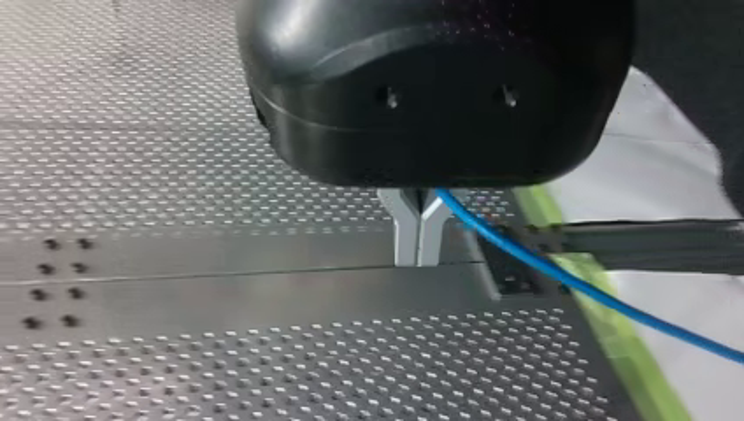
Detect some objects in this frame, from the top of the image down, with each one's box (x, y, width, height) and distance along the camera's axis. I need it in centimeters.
- white sheet: [549, 70, 195, 351]; 79.5 cm
- green tape: [514, 186, 177, 235]; 54.7 cm
- black metal bar: [560, 219, 184, 56]; 69.1 cm

